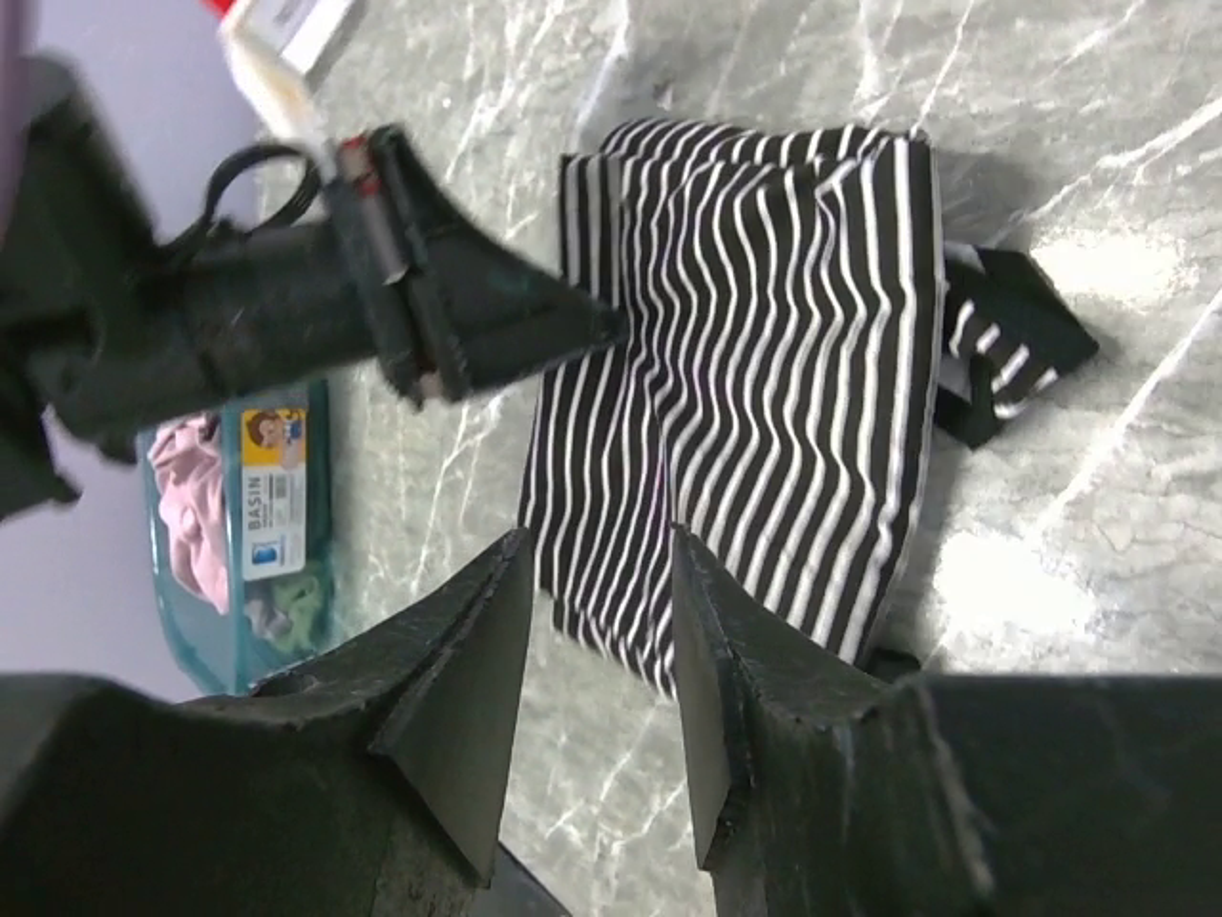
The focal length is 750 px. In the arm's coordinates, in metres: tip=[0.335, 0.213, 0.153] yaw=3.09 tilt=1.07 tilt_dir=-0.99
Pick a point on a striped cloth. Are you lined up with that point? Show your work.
Striped cloth: at (774, 266)
Spot straight below the gripper: (901, 492)
Gap right in the image ~ -0.041 m
Gap up in the image ~ 0.072 m
Image right, in the arm's axes = (cos(yaw), sin(yaw)) = (cos(3.09), sin(3.09)) = (-0.999, 0.052)
Image up, in the arm's axes = (-sin(yaw), cos(yaw)) = (-0.052, -0.999)
Move = gap right * image right + gap up * image up = -0.041 * (-0.999, 0.052) + 0.072 * (-0.052, -0.999) = (0.037, -0.074) m
Goal = tip + move = (0.335, 0.213) + (0.037, -0.074) = (0.372, 0.139) m
Length of the move = sqrt(0.037**2 + (-0.074)**2) = 0.083 m
Lined up (within 0.02 m)? 0.083 >= 0.02, so no
